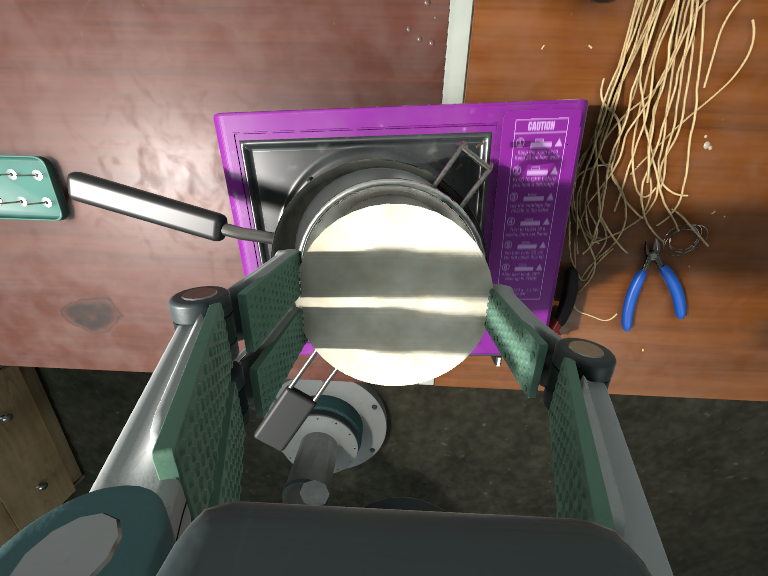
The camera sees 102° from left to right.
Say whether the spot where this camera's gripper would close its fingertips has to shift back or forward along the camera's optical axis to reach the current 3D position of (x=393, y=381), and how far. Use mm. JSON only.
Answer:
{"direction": "forward", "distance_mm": 30}

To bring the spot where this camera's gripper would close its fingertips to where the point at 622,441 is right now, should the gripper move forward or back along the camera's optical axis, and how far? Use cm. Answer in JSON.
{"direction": "back", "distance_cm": 8.8}

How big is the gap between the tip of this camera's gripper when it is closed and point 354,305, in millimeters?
27

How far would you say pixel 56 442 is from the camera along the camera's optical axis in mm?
1538

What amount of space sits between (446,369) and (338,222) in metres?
0.113

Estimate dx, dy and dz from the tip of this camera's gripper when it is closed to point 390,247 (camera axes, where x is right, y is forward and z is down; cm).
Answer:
(-0.2, -0.1, -3.7)

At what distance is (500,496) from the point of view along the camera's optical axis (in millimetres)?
1614

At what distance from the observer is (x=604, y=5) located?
1.002ft

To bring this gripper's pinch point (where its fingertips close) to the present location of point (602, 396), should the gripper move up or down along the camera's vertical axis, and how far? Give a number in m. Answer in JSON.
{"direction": "down", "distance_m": 0.022}

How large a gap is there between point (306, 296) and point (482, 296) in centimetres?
10.3

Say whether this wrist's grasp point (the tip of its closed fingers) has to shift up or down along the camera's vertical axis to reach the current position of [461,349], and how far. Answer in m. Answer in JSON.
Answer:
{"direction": "down", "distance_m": 0.024}

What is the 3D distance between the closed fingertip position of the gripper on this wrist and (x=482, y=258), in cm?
5.8

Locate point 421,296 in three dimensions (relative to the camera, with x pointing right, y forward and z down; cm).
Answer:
(2.2, 18.6, 0.5)

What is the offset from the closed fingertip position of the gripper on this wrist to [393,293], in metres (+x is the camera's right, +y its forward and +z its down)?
(0.000, 0.011, -0.011)

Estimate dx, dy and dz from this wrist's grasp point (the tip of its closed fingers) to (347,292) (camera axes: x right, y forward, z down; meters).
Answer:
(-0.027, 0.010, -0.011)

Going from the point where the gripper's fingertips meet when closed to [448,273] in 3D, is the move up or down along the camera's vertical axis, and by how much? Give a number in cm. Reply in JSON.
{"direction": "up", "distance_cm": 2.2}

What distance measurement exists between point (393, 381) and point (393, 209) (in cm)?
11.0

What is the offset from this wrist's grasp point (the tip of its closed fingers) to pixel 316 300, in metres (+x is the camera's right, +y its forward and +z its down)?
(-0.046, 0.012, -0.007)

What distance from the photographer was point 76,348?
18.68 inches

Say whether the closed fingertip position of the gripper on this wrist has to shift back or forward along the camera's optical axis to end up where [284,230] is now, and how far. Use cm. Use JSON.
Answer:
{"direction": "forward", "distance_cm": 7.0}
